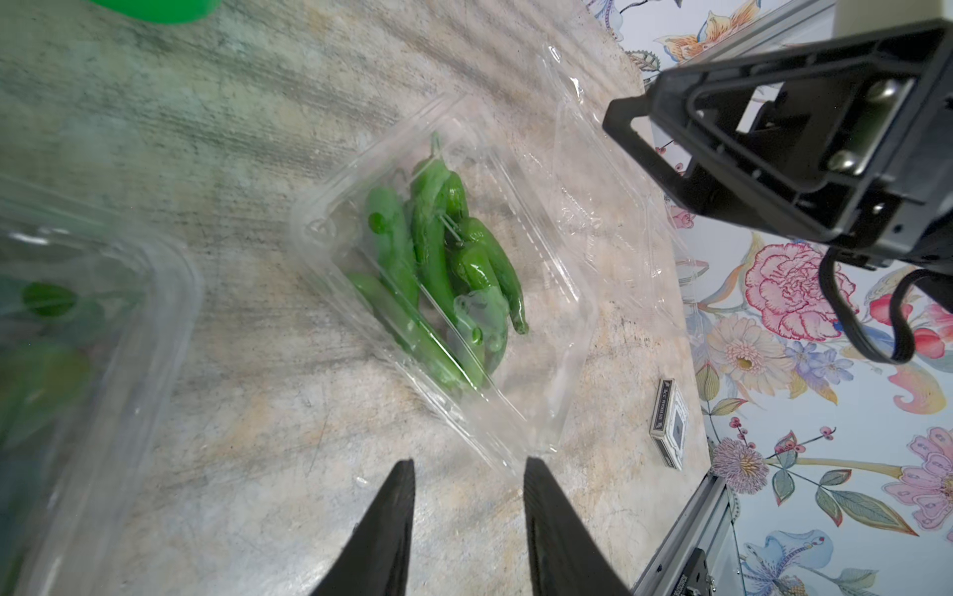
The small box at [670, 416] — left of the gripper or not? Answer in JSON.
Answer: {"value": false}
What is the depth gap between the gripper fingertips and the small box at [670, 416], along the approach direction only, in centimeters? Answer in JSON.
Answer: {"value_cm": 26}
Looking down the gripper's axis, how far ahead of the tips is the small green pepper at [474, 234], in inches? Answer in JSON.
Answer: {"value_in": 5}
